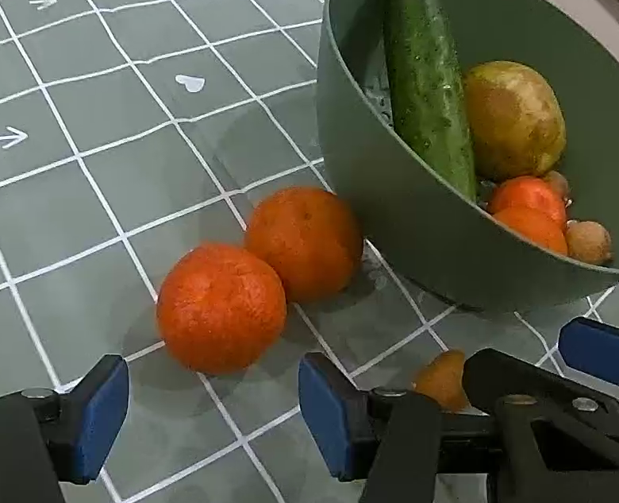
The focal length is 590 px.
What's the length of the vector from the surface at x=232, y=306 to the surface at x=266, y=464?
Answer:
That's roughly 2.4 inches.
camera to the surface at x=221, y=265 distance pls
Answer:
About 7.8 inches from the camera.
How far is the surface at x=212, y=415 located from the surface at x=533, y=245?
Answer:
Approximately 5.0 inches.
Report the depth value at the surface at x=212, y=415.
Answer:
Depth: 8.2 inches.
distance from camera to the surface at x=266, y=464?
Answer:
Its depth is about 8.0 inches.
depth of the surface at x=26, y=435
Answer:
It's 3.2 inches away.
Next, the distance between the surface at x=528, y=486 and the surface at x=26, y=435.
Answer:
Just about 2.9 inches.
